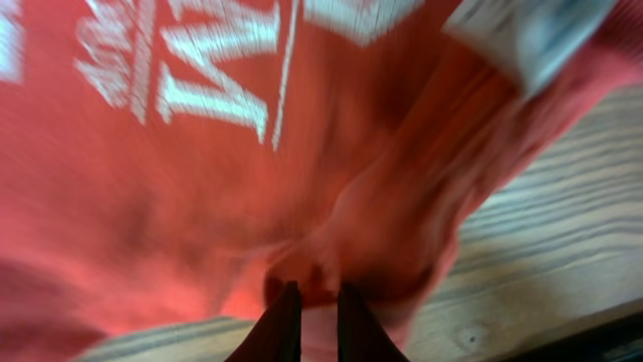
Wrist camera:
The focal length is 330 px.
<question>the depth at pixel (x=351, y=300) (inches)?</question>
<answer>about 3.1 inches</answer>
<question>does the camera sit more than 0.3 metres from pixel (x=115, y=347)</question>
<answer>no</answer>
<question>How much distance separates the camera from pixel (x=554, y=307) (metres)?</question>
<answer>about 0.248 metres</answer>
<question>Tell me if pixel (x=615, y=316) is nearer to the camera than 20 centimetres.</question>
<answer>no</answer>
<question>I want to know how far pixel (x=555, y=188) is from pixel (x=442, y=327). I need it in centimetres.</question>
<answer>about 11.4 centimetres</answer>
